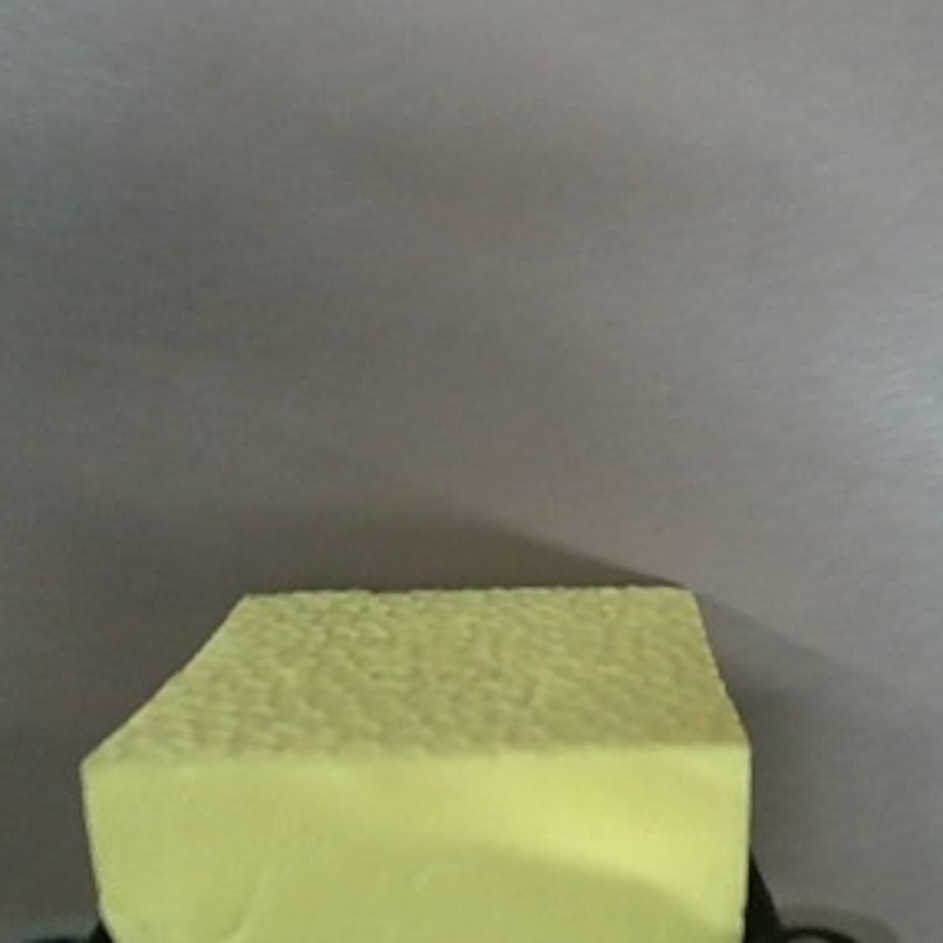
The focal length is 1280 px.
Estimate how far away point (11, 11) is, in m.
0.172
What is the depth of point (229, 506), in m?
0.174
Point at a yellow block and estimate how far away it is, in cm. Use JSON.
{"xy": [423, 839], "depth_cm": 10.7}
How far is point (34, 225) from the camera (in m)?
0.173
